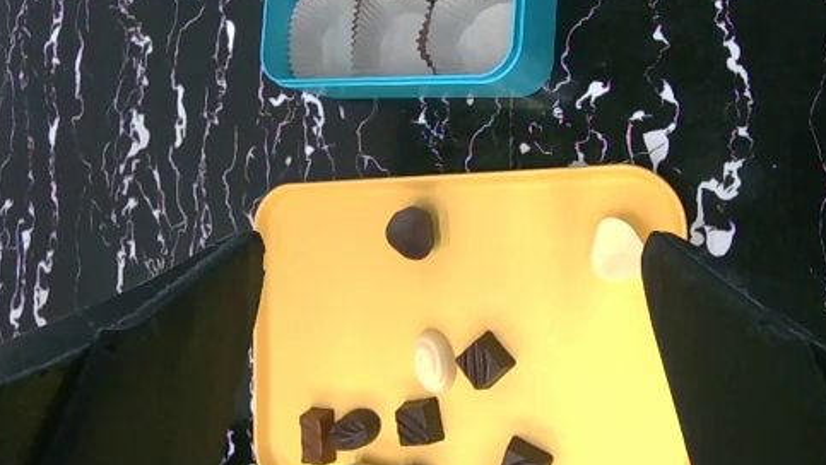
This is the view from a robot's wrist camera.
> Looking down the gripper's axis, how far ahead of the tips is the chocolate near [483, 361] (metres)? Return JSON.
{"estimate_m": 0.086}
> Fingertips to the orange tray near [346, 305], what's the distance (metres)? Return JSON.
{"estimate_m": 0.333}
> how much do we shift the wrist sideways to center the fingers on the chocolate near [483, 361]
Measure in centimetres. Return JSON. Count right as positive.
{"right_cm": 1.7}
